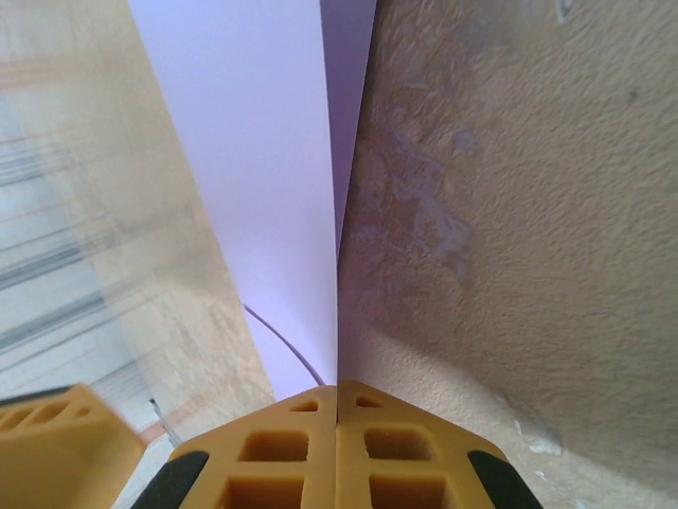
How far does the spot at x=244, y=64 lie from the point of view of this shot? 10.2 centimeters
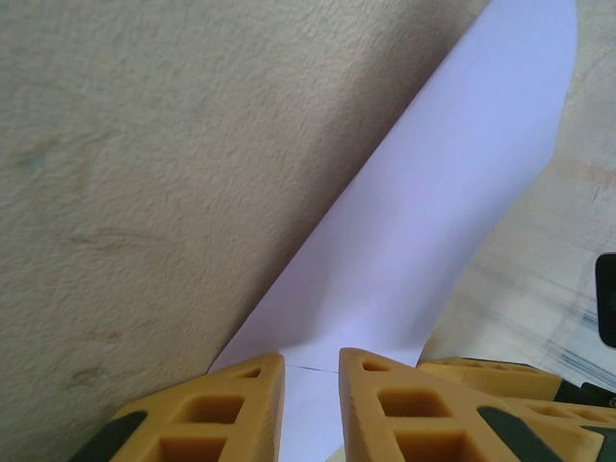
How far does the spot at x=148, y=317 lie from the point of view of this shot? 6.4 centimeters
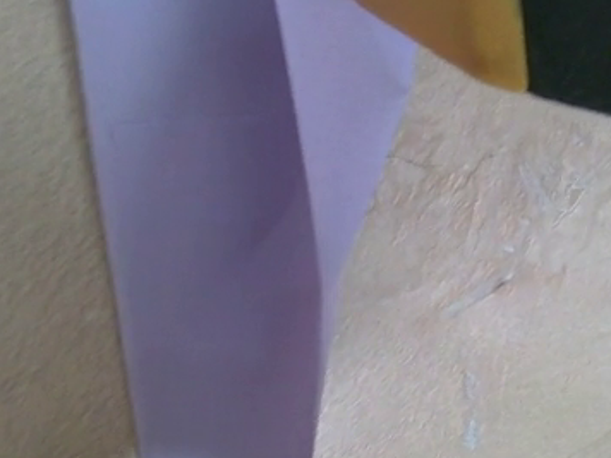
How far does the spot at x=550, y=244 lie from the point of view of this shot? 15.9 centimeters
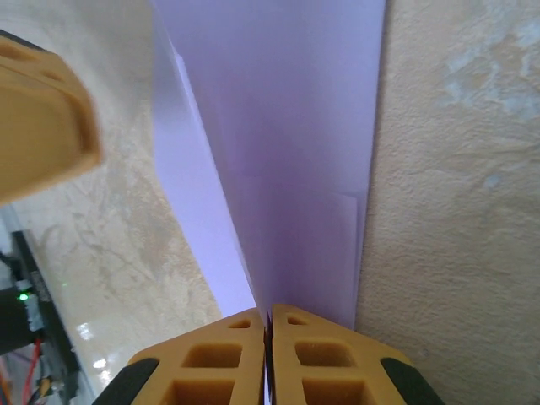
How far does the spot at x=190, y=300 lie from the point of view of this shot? 13.9 centimeters
